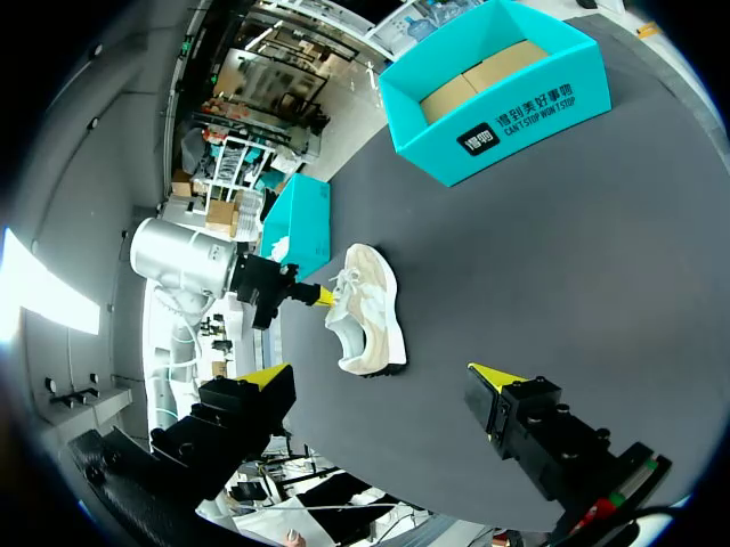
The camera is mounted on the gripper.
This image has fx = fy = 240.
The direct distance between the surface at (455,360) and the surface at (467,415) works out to 3.9 inches.
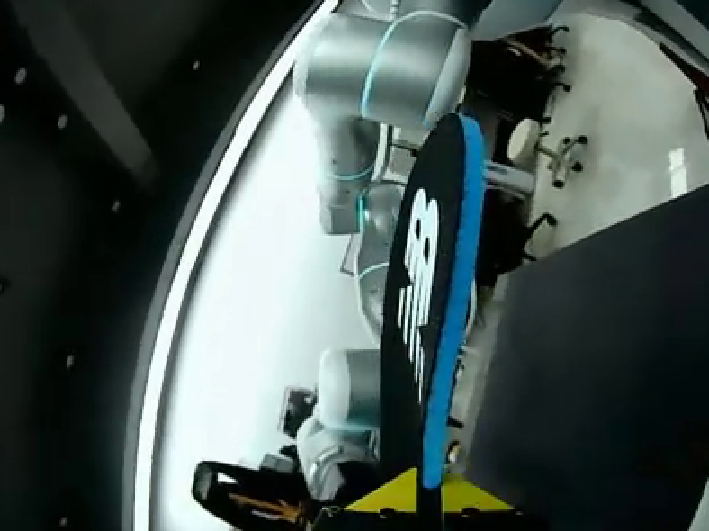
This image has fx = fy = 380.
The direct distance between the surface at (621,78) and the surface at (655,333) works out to 94.0 inches.
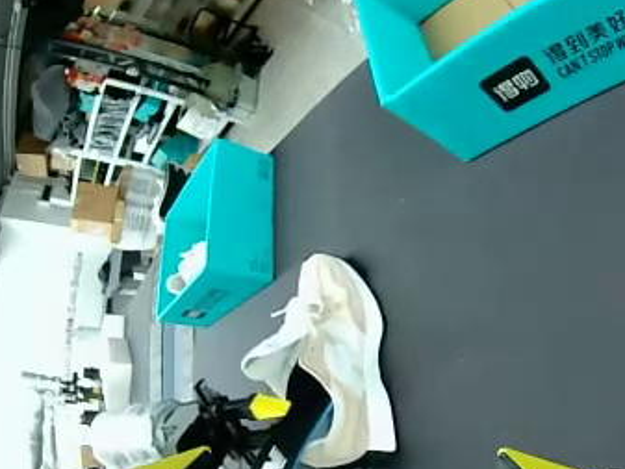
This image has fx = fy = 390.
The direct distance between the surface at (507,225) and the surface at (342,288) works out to 8.4 inches.
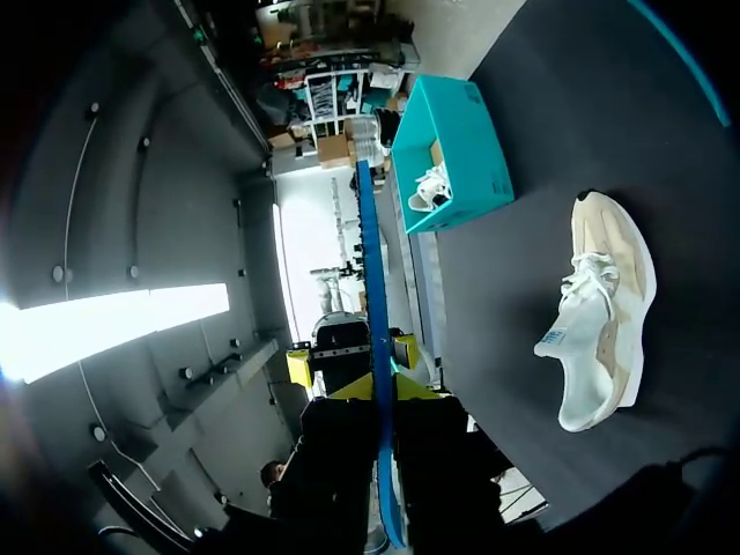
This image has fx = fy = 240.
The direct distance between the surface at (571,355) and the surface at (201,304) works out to 92.6 inches.
